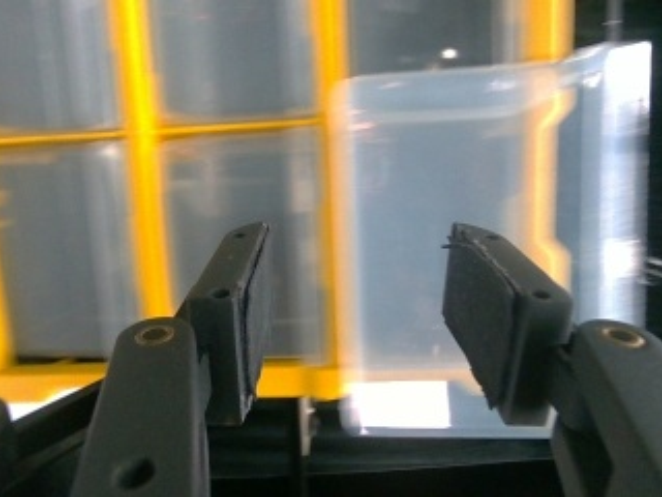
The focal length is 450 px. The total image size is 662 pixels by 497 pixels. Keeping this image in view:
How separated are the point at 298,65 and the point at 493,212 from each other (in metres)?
0.117

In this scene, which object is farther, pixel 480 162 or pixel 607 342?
pixel 480 162

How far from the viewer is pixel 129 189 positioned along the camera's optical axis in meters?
0.222

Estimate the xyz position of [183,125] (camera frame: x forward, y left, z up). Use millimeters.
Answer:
(221, 73, 61)

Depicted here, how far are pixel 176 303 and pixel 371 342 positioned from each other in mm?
102

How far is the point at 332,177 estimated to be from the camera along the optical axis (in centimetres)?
21.5

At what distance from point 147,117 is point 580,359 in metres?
0.213

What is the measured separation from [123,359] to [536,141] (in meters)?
0.199

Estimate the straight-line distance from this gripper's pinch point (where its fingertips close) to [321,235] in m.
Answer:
0.111

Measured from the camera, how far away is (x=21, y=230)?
0.232m

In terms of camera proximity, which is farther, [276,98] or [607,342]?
[276,98]

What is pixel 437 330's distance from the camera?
225 millimetres

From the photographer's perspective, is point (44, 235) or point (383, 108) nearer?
point (383, 108)

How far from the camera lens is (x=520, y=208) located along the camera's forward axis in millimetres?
212

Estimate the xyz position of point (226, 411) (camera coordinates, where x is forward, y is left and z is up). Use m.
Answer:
(0.081, 0.019, -0.030)

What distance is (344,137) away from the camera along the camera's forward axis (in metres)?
0.213

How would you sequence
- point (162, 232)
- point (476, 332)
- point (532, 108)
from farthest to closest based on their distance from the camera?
point (162, 232), point (532, 108), point (476, 332)

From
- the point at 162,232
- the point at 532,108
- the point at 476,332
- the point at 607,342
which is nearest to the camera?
the point at 607,342

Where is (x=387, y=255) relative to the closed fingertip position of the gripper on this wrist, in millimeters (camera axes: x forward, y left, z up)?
(109, -21, 3)

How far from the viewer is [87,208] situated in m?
0.227

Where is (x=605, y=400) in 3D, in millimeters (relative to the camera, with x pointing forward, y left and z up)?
(61, -37, -20)

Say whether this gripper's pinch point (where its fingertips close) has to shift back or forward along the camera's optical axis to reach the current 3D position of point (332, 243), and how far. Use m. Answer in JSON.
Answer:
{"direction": "forward", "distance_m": 0.106}

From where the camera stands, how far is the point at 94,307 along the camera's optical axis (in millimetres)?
236

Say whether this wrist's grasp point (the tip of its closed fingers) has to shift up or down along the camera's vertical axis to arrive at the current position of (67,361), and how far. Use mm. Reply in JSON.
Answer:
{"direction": "down", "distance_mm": 55}

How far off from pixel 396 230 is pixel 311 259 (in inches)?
1.74

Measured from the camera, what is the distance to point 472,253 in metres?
0.095
